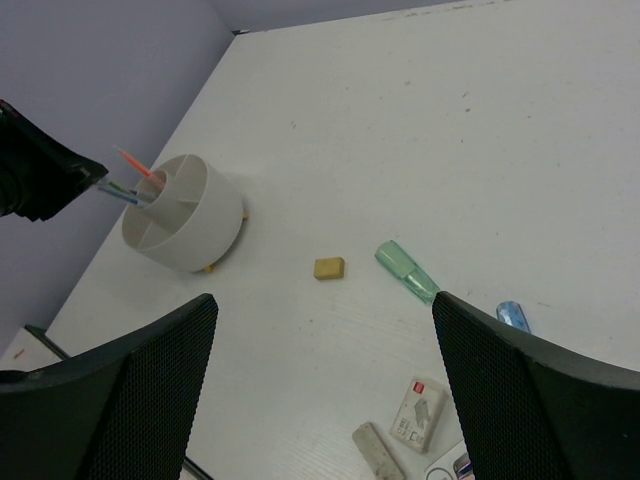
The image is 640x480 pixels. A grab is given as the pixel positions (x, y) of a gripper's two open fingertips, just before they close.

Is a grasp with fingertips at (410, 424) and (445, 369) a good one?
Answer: No

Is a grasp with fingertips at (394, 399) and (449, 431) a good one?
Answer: Yes

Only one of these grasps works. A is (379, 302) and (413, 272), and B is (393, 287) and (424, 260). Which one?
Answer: B

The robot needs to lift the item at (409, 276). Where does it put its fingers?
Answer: [[390, 287], [424, 257]]

